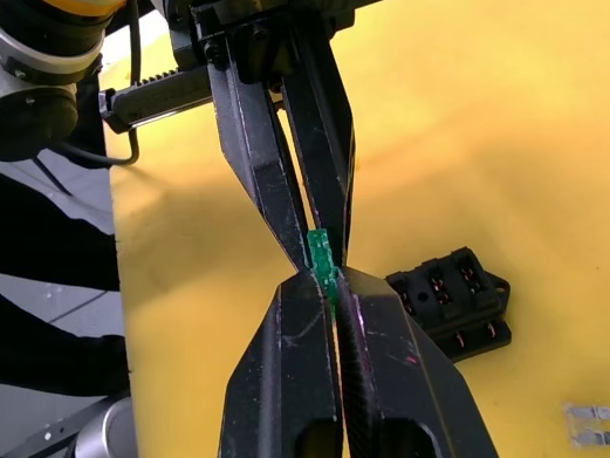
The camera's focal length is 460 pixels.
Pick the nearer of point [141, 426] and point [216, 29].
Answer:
Point [216, 29] is in front.
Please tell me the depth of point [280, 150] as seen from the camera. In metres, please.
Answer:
I'd estimate 0.12 meters.
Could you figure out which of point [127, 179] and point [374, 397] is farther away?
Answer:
Point [127, 179] is the more distant one.
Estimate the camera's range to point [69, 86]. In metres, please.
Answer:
It's about 0.26 meters away.
